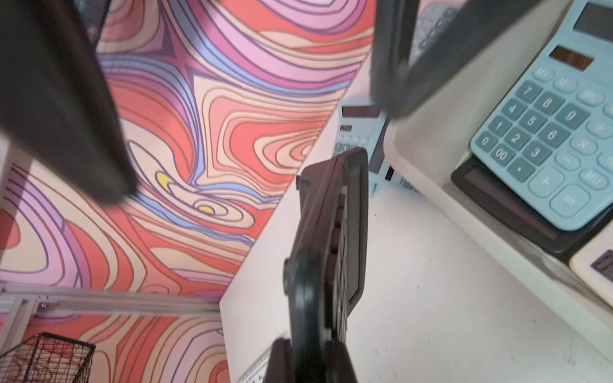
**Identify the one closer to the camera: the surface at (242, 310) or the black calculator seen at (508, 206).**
The black calculator seen at (508, 206)

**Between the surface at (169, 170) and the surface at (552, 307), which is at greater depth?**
The surface at (169, 170)

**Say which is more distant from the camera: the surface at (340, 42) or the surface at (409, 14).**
The surface at (340, 42)

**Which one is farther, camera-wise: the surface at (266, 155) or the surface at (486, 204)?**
The surface at (266, 155)

